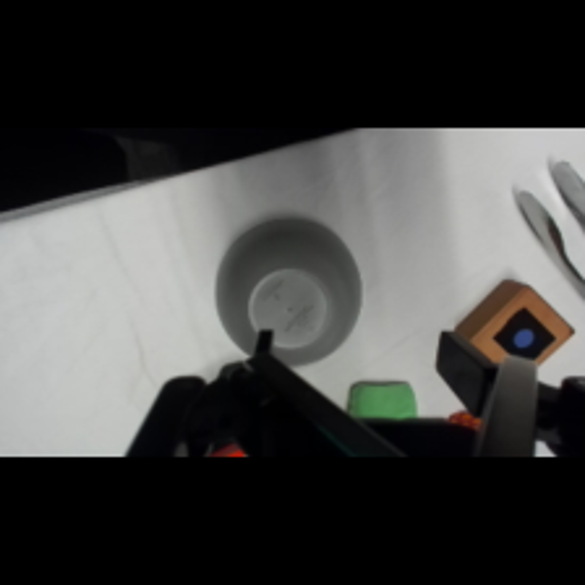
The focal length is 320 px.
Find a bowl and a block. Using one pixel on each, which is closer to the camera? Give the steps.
Bowl: pixel (288, 288), depth ~ 31.4 cm
Block: pixel (515, 332), depth ~ 36.0 cm
Compare the depths: 31.4 < 36.0
Closer to the camera: bowl
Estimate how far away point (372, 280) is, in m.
0.379
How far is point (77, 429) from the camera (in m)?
0.413
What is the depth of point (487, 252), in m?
0.376
